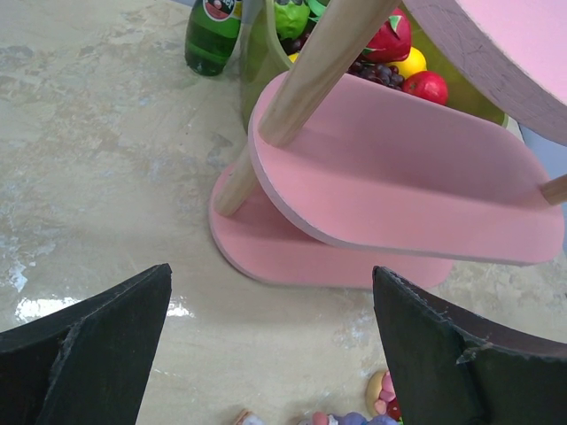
- Ranking the surface at (305, 312) and the surface at (476, 359) by distance from the camera, which comes out farther? Answer in a sentence.
- The surface at (305, 312) is more distant.
- Give the range difference of the surface at (547, 320) relative to the surface at (409, 390). No need to be exact. Answer in a sentence.
- It's 528 mm farther away.
- Tell which is farther away: the surface at (27, 261) or the surface at (97, 190). Answer in a sentence.
- It would be the surface at (97, 190).
- How far does the camera sit from the surface at (355, 285)? No need to be exact. Tell me briefly.
- Maybe 457 mm.
- The surface at (476, 359) to the surface at (305, 312), how far? No need to be exact. Answer in a sentence.
- My estimate is 388 mm.
- In the actual world, the surface at (547, 320) is how far from the surface at (27, 261)? No need to be exact. Tell me briefly.
- Looks like 809 mm.
